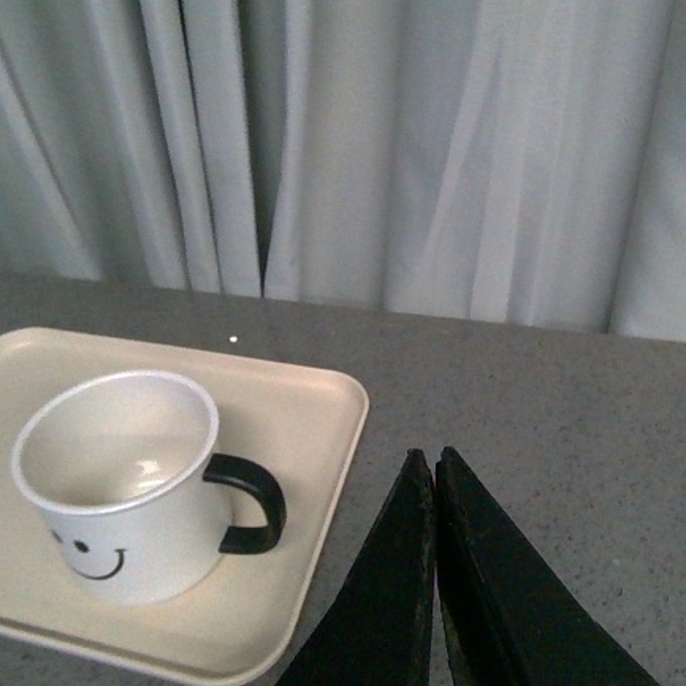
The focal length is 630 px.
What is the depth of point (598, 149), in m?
0.448
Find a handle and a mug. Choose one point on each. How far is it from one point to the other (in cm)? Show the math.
Handle: pixel (240, 472), depth ≈ 29.3 cm
Mug: pixel (137, 548), depth ≈ 28.2 cm
Offset across the image ≈ 5.5 cm
Depth offset = 29.3 − 28.2 = 1.1 cm
Total distance = √(offset across the image² + depth offset²) = √(5.5² + 1.1²) = 5.6 cm
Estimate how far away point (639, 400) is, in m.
0.452
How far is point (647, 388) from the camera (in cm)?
46.2
